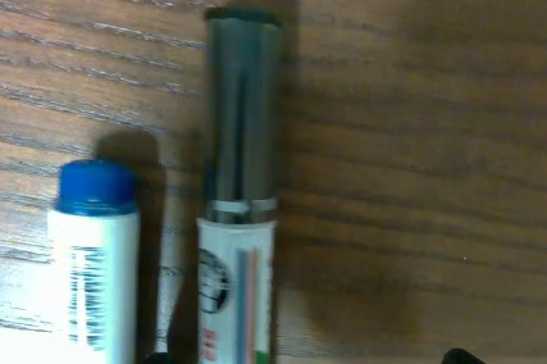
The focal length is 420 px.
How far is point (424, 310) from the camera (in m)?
0.104
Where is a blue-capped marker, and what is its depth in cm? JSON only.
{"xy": [95, 213], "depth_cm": 7.6}
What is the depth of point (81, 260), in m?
0.077
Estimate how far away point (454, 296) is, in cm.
10.4
